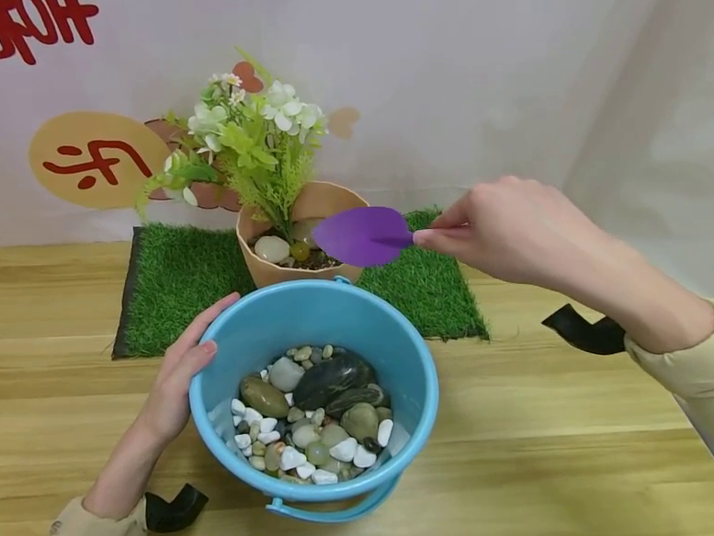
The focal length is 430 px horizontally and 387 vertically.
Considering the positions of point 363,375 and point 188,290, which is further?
point 188,290

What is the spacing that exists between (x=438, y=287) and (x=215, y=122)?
15.90 inches

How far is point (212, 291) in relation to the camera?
0.60 meters

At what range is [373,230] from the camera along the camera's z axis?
17.34 inches

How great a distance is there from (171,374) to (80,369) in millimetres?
261

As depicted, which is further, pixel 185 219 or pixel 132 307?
pixel 185 219

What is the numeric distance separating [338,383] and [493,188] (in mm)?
275

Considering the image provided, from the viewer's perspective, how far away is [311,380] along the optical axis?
470mm

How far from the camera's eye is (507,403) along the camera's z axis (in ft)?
1.88

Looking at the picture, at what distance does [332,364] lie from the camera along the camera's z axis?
0.48 meters

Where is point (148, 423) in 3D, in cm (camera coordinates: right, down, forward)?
(-17.4, 14.5, 34.4)

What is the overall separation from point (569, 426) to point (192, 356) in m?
0.46

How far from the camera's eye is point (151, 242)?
630 millimetres

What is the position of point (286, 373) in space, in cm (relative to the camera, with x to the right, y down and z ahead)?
(-8.0, 13.1, 48.2)

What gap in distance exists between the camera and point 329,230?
1.484 ft

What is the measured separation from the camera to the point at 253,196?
1.615 ft

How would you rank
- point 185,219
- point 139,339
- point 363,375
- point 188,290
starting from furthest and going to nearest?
point 185,219 > point 188,290 > point 139,339 > point 363,375

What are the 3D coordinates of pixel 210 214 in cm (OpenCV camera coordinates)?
(-23.8, -9.6, 67.3)

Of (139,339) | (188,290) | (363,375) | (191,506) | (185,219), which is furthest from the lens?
(185,219)

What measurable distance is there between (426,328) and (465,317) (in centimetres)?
6.0

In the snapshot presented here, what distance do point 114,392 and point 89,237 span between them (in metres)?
0.30

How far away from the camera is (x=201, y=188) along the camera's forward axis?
2.047ft
